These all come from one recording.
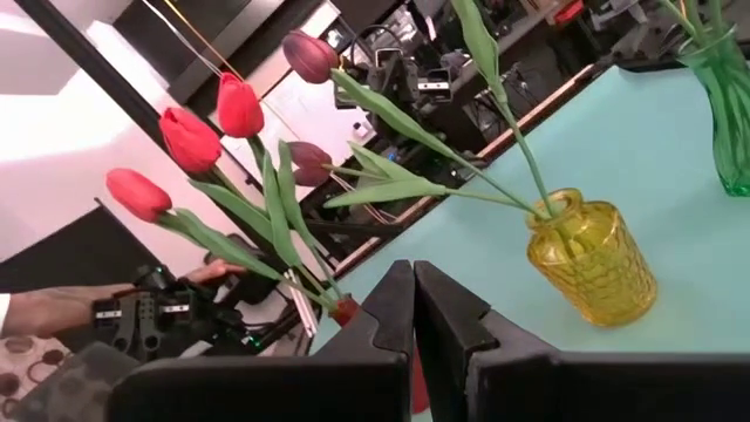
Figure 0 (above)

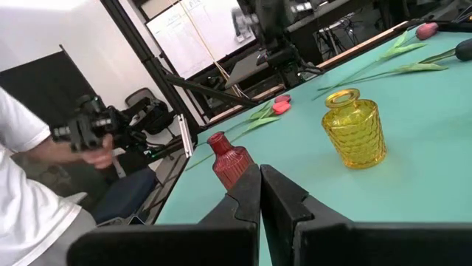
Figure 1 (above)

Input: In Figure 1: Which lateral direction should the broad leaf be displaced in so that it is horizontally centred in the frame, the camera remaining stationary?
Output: left
